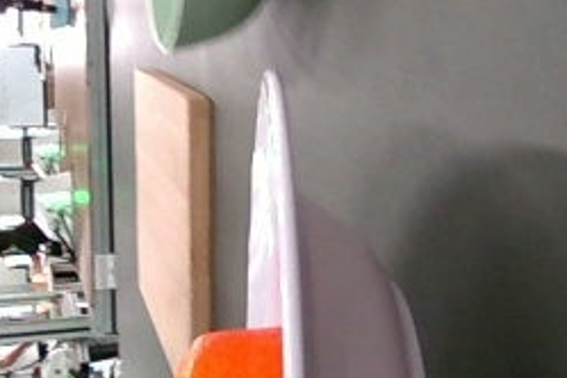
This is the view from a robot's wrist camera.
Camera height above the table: 124 millimetres
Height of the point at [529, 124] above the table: 0 millimetres
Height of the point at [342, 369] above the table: 67 millimetres
